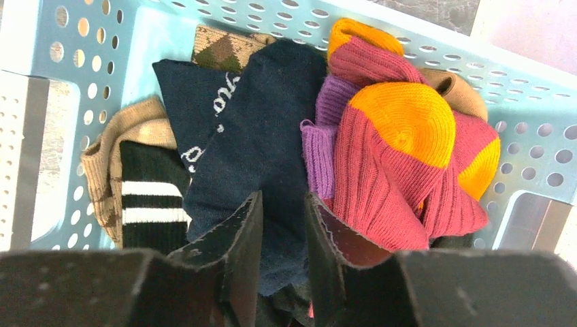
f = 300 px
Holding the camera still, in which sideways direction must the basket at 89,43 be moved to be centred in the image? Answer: right
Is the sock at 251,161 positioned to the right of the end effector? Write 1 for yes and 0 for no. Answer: 0
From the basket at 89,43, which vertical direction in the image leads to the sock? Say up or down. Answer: down
